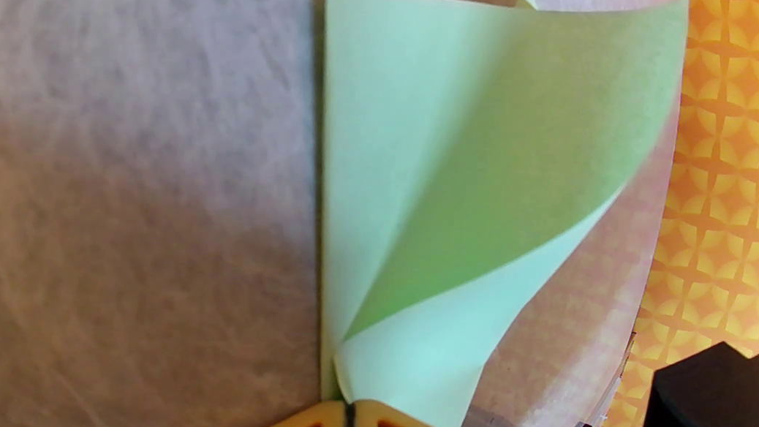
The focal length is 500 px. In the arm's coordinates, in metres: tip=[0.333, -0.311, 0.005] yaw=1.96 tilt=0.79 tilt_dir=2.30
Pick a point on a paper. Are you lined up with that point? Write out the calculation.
Paper: at (409, 105)
Spot straight below the gripper: (306, 393)
Gap right in the image ≈ 0.017 m
Gap up in the image ≈ 0.057 m
Image right, in the arm's axes = (cos(yaw), sin(yaw)) = (cos(1.96), sin(1.96)) = (-0.379, 0.925)
Image up, in the arm's axes = (-sin(yaw), cos(yaw)) = (-0.925, -0.379)
Move = gap right × image right + gap up × image up = 0.017 × (-0.379, 0.925) + 0.057 × (-0.925, -0.379) = (-0.059, -0.006) m
Target = tip + move = (0.333, -0.311) + (-0.059, -0.006) = (0.274, -0.317) m
Length of the move = √((-0.059)² + (-0.006)²) = 0.059 m
Lined up (within 0.02 m)? 0.059 ≥ 0.02, so no
